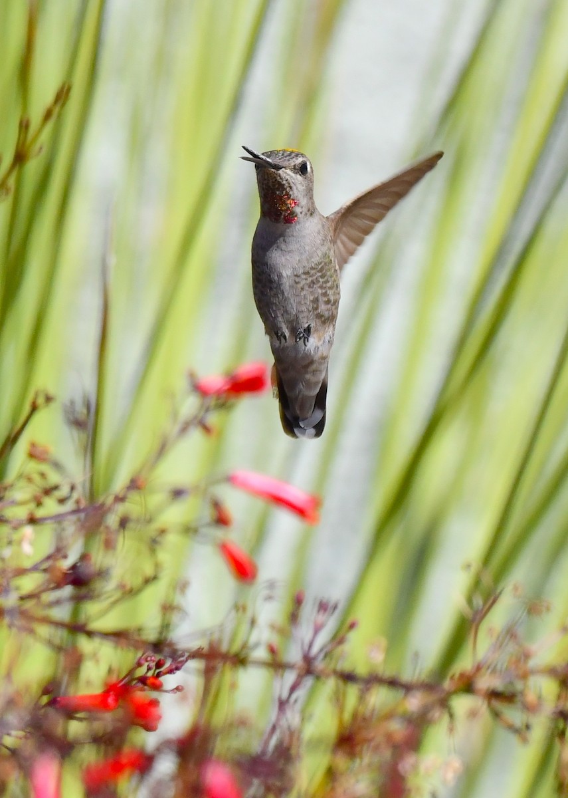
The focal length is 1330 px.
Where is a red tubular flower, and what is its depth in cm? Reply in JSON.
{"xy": [278, 493], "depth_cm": 36.0}
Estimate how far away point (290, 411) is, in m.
0.372
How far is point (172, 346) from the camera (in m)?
0.505
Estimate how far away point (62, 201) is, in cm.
48.8
